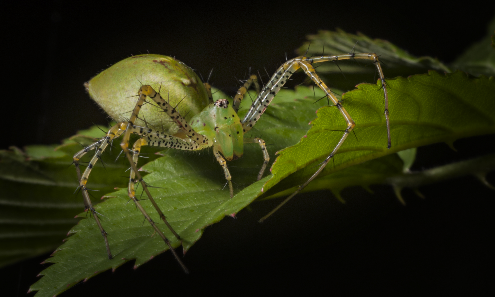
[request] Compute the depth of the green lynx spider in camera coordinates. Round it. Spell it out.
[reply] four centimetres
